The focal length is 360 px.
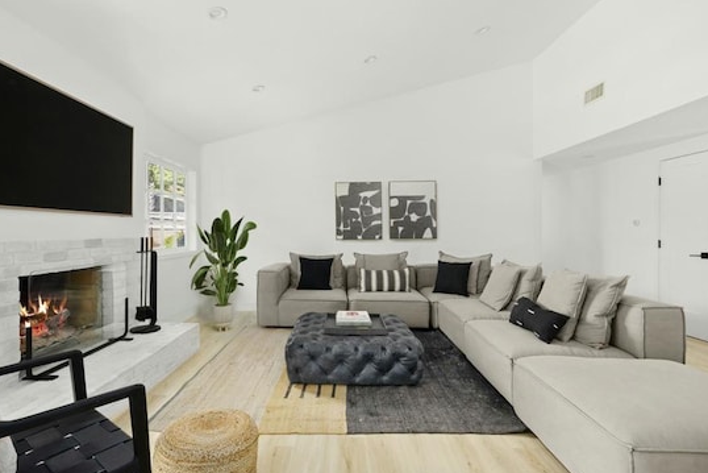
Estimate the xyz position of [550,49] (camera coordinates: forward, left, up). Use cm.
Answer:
(476, -247, 237)

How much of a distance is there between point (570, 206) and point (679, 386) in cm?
489

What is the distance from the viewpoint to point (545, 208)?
6.15 m

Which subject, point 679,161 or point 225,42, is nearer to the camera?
point 225,42

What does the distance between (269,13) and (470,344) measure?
2.91 m

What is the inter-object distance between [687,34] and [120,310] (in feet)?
16.6

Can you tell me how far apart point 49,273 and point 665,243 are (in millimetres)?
6144

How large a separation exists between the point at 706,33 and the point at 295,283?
4346 mm

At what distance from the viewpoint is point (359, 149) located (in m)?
5.21

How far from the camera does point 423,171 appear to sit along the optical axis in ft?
17.1

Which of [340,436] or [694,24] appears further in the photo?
[694,24]

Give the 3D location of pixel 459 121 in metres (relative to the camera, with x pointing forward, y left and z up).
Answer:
(5.23, -1.48, 1.62)

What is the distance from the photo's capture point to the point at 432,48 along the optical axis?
4.01m

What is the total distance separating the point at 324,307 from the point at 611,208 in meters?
4.28

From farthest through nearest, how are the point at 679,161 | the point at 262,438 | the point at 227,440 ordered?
the point at 679,161 → the point at 262,438 → the point at 227,440

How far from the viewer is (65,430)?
1.26 meters

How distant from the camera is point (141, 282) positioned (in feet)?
11.0

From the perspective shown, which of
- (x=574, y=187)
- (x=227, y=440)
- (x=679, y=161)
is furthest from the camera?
(x=574, y=187)

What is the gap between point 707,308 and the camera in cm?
404

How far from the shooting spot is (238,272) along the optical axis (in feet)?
17.0

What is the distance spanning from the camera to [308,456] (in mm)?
1860

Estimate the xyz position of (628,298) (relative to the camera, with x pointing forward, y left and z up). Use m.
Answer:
(2.61, -1.87, -0.42)

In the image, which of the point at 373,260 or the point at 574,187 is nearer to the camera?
the point at 373,260
